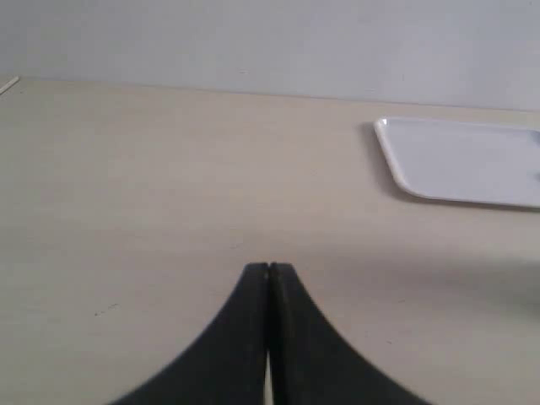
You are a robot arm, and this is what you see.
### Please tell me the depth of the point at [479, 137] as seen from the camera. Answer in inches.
23.7 in.

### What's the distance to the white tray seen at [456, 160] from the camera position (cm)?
54.5 cm.

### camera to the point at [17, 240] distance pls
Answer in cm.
37.0 cm.

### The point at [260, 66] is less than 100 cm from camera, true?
Yes.

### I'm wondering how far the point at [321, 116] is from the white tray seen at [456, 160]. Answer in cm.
19.6 cm.

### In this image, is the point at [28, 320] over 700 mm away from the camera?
No.

